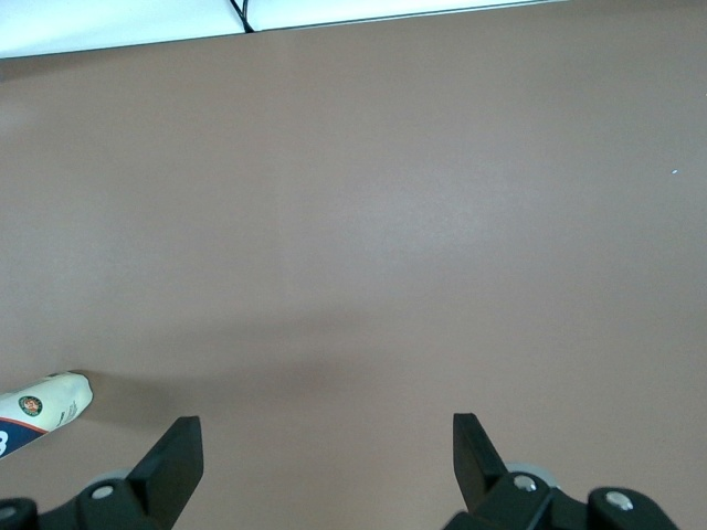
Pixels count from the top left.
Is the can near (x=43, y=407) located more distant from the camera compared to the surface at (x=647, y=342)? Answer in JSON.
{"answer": false}
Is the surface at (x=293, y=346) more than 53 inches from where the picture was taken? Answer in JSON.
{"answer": false}
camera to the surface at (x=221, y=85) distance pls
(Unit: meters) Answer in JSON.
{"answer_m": 0.638}
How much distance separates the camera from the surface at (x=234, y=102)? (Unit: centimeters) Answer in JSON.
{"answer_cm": 63.8}
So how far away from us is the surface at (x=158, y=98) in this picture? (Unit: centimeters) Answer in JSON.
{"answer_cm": 64.1}
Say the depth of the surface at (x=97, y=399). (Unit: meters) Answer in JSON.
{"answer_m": 0.651}
